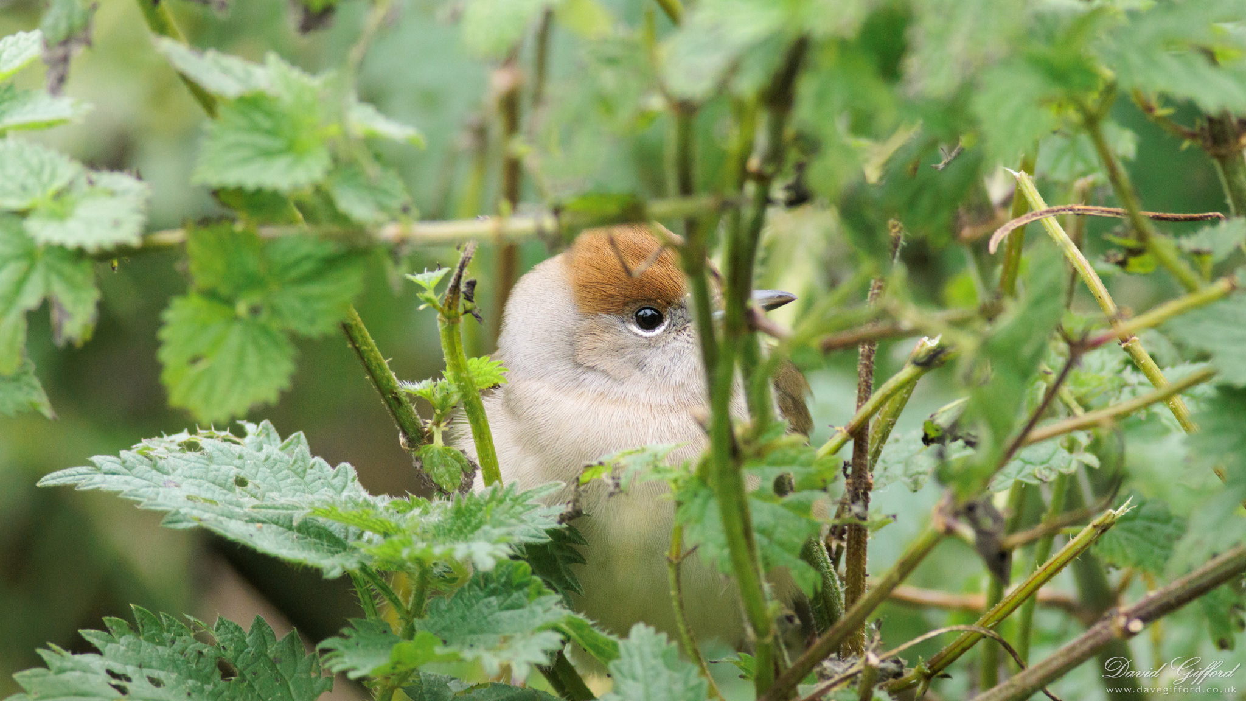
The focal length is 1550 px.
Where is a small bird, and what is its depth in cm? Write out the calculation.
Location: (607, 404)
Endpoints: (584, 232), (659, 629)
Span in the image = sqrt((659 - 584)**2 + (629 - 232)**2) = 404 px
Actual span ~ 5.2 cm
Depth = focal length * actual span / span in the image = 1550 * 5.2 / 404 = 20.0 cm
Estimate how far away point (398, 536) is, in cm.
13.1
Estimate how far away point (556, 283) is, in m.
0.223
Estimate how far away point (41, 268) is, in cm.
11.8
